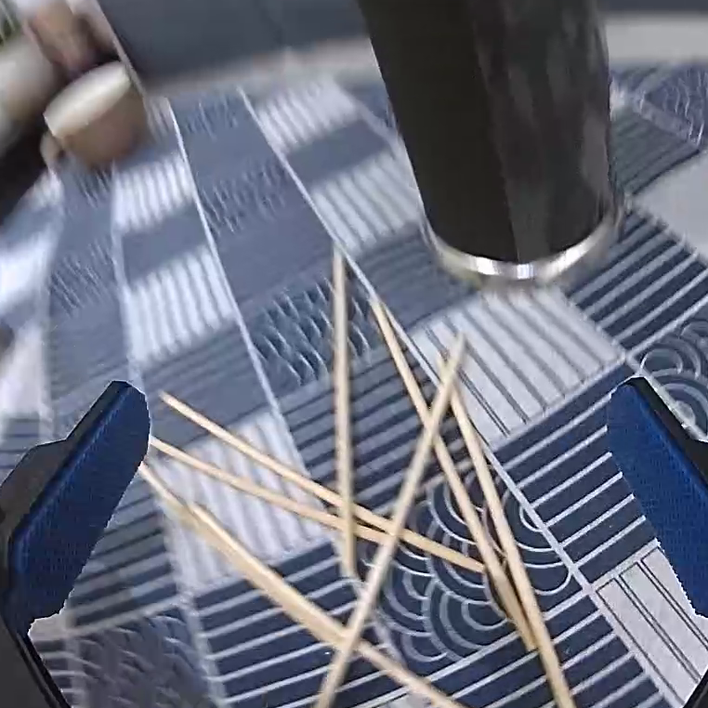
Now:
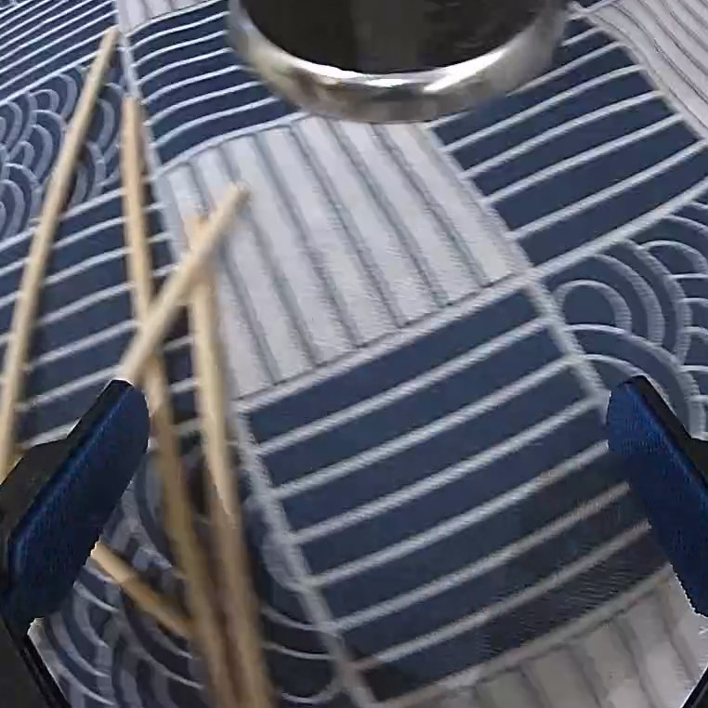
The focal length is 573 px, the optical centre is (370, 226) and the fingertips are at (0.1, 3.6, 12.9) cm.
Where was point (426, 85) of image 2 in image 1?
[551, 266]
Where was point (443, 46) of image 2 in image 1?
[560, 237]
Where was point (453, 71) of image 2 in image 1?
[566, 254]
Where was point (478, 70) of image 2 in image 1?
[579, 253]
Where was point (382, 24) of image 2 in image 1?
[525, 225]
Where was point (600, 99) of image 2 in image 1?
[648, 256]
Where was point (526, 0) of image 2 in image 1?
[600, 201]
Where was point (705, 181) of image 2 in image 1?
out of view
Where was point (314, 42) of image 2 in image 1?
[487, 242]
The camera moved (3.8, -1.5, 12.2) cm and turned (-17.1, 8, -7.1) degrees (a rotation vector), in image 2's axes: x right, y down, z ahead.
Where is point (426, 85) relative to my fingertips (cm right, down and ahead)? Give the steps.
Match in image 1: (551, 266)
Lens distortion: too large to triangulate
Depth ≈ 15.3 cm
Right of the camera = (x - centre x) · depth / focal length = (426 - 370) · 15.3 / 573 = 1.5 cm
Down from the camera = (y - centre y) · depth / focal length = (85 - 226) · 15.3 / 573 = -3.8 cm
Offset = (right, down, depth) - fingertips = (1.5, -3.8, 15.3) - (0.1, 3.6, 12.9) = (1.4, -7.4, 2.4) cm
Between the fingers? no
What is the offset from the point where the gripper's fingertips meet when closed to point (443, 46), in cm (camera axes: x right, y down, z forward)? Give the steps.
Match in image 1: (560, 237)
Lens distortion: too large to triangulate
Depth ≈ 14.6 cm
Right of the camera ≈ 1.9 cm
Down from the camera ≈ -4.8 cm
Offset = (right, down, depth) - fingertips = (1.9, -4.8, 14.6) - (0.1, 3.6, 12.9) = (1.8, -8.4, 1.7) cm
Between the fingers? no
